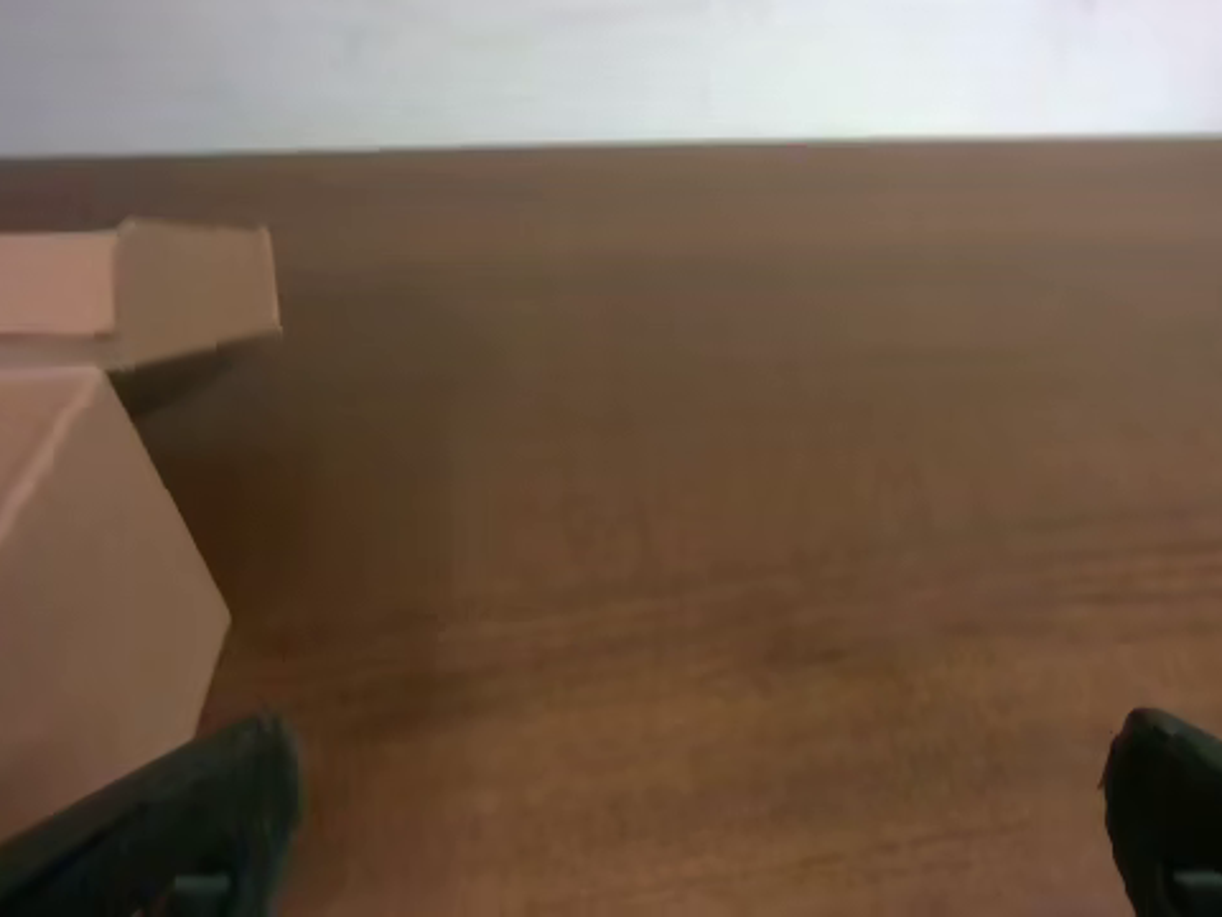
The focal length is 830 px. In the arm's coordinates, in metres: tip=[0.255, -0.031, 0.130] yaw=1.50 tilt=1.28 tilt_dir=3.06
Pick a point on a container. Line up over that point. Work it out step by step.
Container: pixel (19, 561)
Where the gripper would land: below the picture
Gap right in the picture: about -0.138 m
Gap up in the picture: about 0.060 m
Picture right, in the arm's axes = (cos(yaw), sin(yaw)) = (cos(1.50), sin(1.50)) = (0.071, 0.997)
Picture up, in the arm's axes = (-sin(yaw), cos(yaw)) = (-0.997, 0.071)
Move = gap right * picture right + gap up * picture up = -0.138 * (0.071, 0.997) + 0.060 * (-0.997, 0.071) = (-0.070, -0.133) m
Target = tip + move = (0.255, -0.031) + (-0.070, -0.133) = (0.185, -0.164) m
Distance to move = sqrt((-0.070)^2 + (-0.133)^2) = 0.150 m
Lined up before the move (within 0.02 m)? 0.150 >= 0.02, so no
